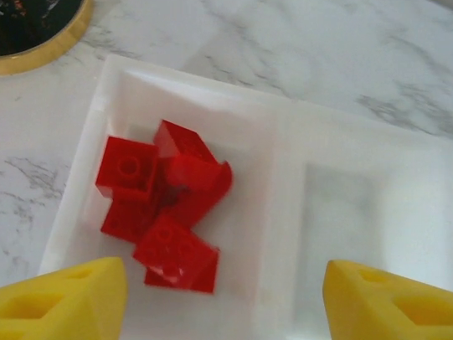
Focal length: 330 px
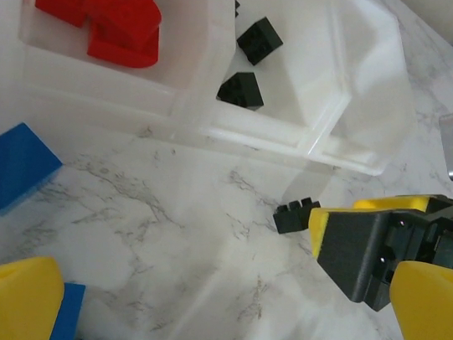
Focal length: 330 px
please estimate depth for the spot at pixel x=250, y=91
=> 281 mm
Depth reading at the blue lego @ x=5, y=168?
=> 170 mm
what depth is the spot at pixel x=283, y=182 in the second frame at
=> 322 mm
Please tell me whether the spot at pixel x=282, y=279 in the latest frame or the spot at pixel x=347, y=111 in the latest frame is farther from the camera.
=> The spot at pixel x=347, y=111 in the latest frame
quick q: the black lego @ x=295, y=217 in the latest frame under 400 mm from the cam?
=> Yes
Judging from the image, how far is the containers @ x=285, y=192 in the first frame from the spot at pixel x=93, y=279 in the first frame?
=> 137 mm
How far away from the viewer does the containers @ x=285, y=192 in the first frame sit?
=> 196 mm
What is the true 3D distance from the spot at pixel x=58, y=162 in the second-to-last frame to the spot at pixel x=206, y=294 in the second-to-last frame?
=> 151 mm
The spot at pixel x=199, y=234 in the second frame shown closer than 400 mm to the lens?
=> Yes
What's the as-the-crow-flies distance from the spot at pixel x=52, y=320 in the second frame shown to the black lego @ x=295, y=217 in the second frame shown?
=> 220 mm
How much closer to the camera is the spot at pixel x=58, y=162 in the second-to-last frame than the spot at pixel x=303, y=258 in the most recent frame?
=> 63 mm
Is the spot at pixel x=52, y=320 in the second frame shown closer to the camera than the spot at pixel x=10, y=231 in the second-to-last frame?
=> Yes
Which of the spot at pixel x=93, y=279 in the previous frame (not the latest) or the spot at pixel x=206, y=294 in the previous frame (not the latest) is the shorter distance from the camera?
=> The spot at pixel x=93, y=279 in the previous frame (not the latest)
